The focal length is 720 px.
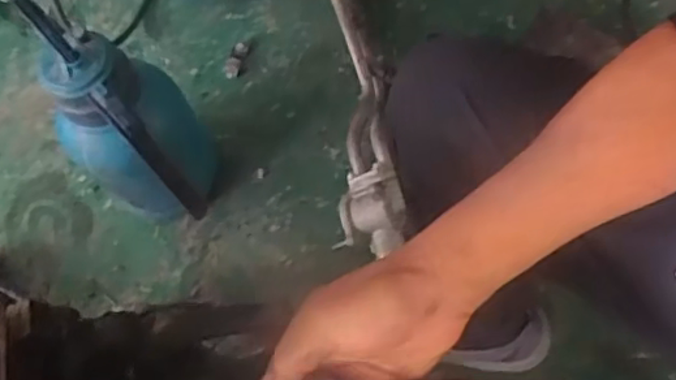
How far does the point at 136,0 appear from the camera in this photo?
1102 mm

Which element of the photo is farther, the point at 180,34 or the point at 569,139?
the point at 180,34

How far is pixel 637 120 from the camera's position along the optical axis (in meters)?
0.347

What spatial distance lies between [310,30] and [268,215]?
27.5 centimetres

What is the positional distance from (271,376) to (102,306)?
1.874 feet

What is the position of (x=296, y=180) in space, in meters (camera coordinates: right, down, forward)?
(-0.051, -0.012, 0.939)

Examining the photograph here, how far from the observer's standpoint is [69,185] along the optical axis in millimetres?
973

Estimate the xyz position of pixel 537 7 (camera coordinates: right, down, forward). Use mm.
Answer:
(287, -261, 1021)

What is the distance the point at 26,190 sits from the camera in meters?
0.967

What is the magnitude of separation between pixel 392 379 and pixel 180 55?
75.0 cm

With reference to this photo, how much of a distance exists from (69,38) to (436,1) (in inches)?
19.92

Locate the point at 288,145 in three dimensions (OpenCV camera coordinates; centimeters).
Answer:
(-6.1, -5.7, 95.3)

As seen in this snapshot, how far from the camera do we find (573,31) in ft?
2.945

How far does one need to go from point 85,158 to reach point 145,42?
0.994 feet

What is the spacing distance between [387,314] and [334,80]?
64.1 cm

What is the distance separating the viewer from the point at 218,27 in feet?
3.429

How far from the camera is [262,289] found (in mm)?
870

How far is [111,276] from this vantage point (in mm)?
897

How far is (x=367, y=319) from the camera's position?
1.197 ft

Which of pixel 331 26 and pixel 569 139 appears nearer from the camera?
pixel 569 139
